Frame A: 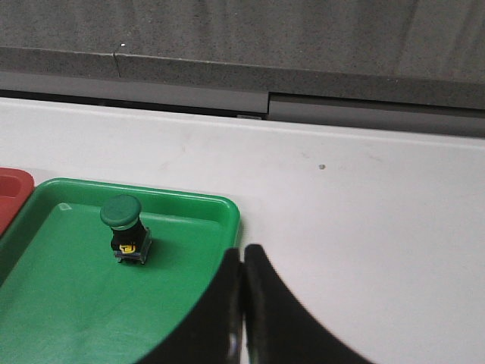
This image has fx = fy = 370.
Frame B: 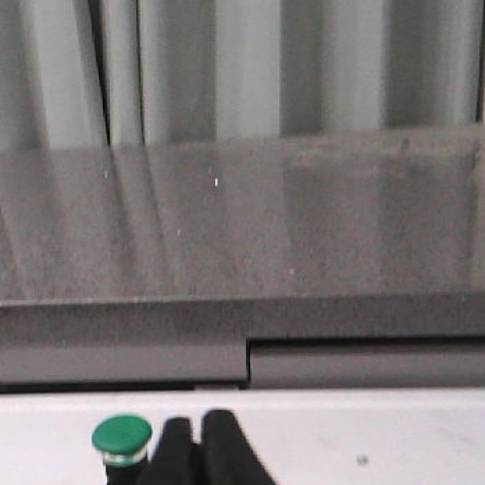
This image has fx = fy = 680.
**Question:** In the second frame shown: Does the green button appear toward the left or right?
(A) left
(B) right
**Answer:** (A)

